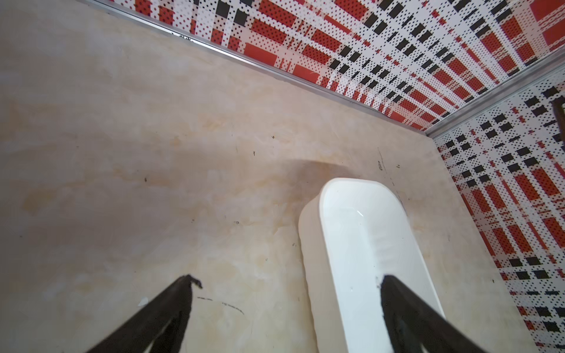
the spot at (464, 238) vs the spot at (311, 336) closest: The spot at (311, 336).
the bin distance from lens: 30.3 cm.
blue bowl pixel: Not found.
